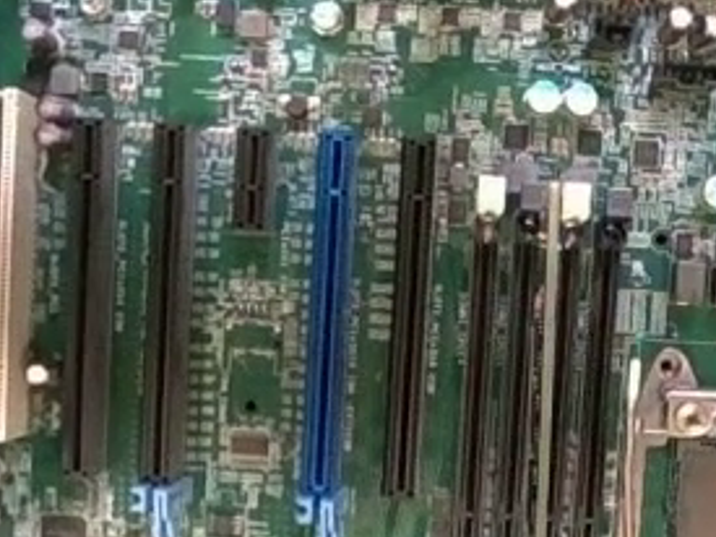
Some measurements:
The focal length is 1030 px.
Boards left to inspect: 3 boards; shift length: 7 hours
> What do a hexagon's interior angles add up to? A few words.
720 degrees in total
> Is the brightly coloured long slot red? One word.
Blue
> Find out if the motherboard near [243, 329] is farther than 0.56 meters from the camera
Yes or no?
no
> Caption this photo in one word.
Motherboard
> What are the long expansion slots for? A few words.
Plugging in add-on cards
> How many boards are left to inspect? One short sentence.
There are 3 boards left to inspect.
